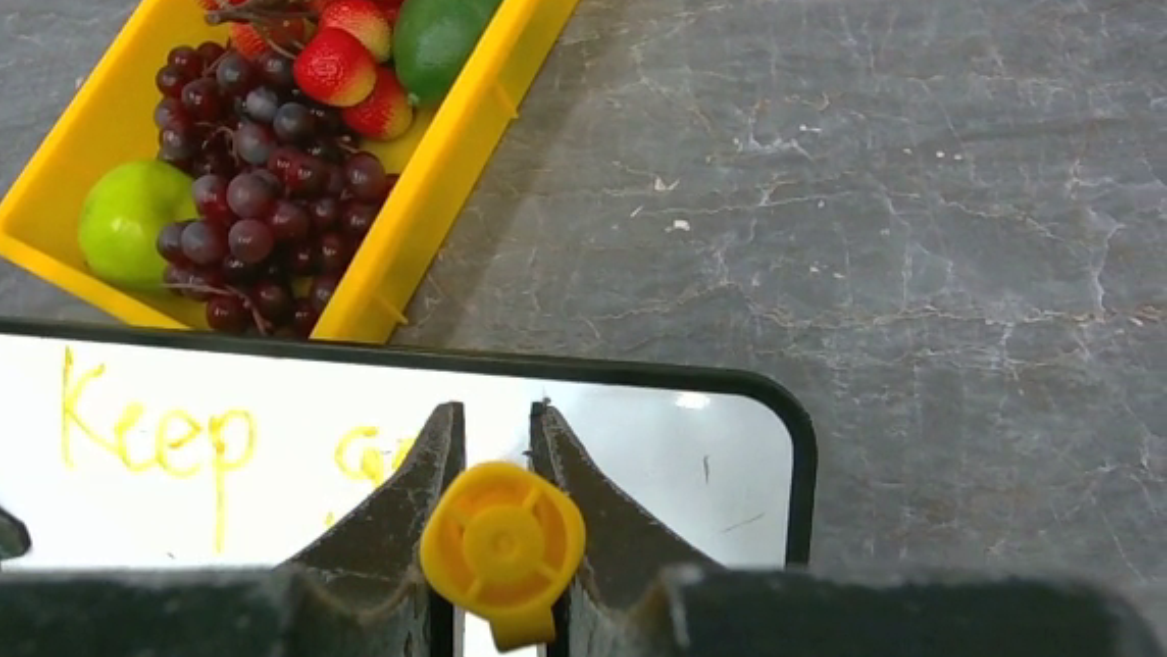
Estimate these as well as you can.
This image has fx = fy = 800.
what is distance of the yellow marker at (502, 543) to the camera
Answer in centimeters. ~8 cm
